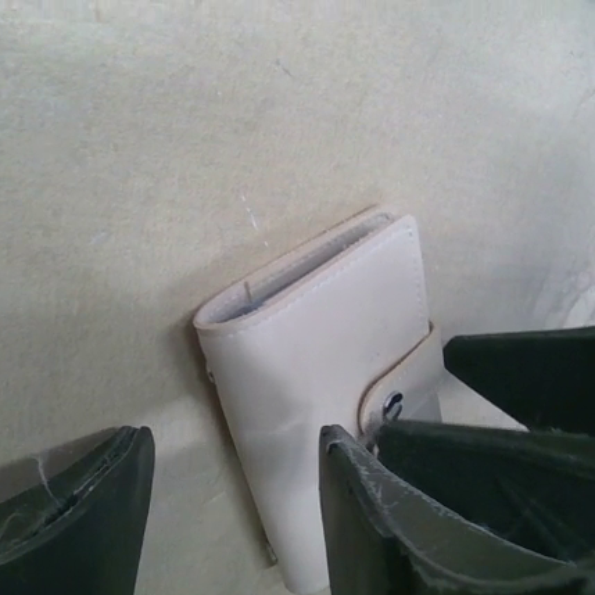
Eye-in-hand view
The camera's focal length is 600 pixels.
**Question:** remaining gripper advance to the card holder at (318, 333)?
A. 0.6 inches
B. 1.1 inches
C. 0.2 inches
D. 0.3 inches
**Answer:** B.

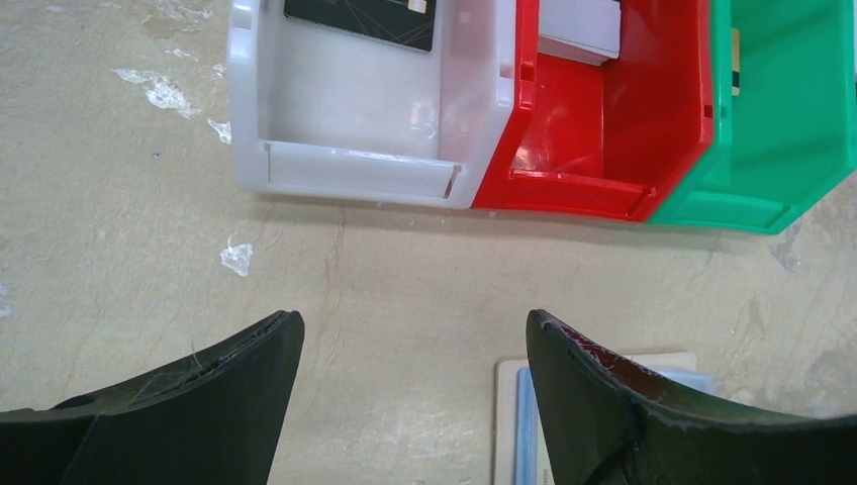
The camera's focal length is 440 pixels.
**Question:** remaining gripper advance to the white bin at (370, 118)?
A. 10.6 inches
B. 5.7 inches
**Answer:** B.

